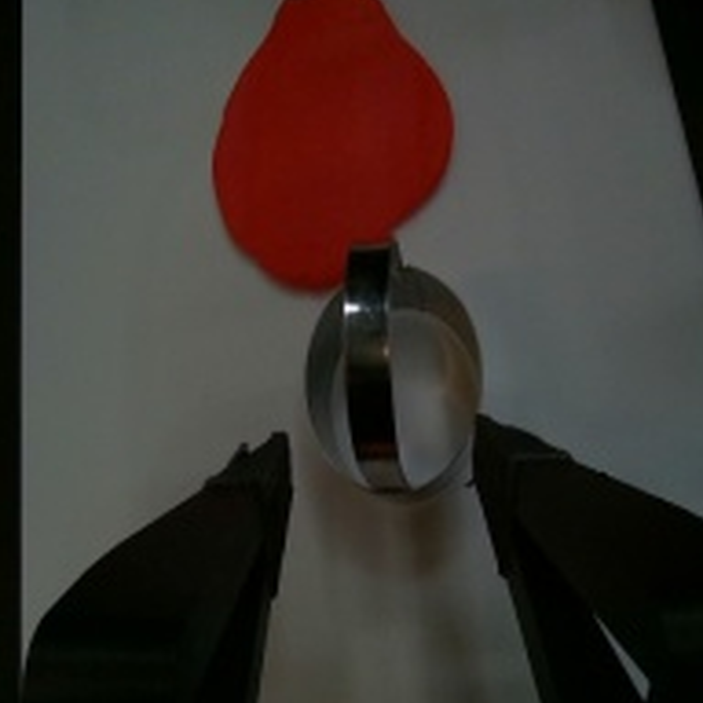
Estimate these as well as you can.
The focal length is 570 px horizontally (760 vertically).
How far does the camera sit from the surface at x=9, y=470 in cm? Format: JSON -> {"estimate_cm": 24.9}
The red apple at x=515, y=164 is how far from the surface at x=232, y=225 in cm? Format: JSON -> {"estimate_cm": null}
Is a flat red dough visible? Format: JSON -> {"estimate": true}
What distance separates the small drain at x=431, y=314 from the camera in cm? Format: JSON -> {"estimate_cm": null}
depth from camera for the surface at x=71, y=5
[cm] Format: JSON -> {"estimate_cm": 29.7}
